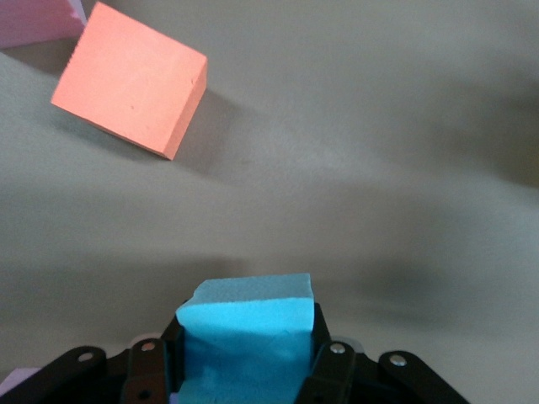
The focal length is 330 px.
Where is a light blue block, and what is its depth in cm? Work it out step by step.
Location: (248, 326)
Edges: (185, 340), (310, 338)
Size in pixels = sqrt((310 - 185)**2 + (340 - 338)**2) = 125 px
True size ~ 4.8 cm
Distance = focal length * true size / size in pixels = 330 * 4.8 / 125 = 12.7 cm
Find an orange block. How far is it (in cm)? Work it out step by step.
Location: (131, 80)
Edges: (110, 132), (157, 32)
Size in pixels = sqrt((157 - 110)**2 + (132 - 32)**2) = 110 px
True size ~ 6.0 cm
Distance = focal length * true size / size in pixels = 330 * 6.0 / 110 = 18.0 cm
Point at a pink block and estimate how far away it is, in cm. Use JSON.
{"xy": [29, 21], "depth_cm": 19.0}
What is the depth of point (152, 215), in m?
0.237
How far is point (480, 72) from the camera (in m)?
0.288
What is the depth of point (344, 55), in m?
0.259
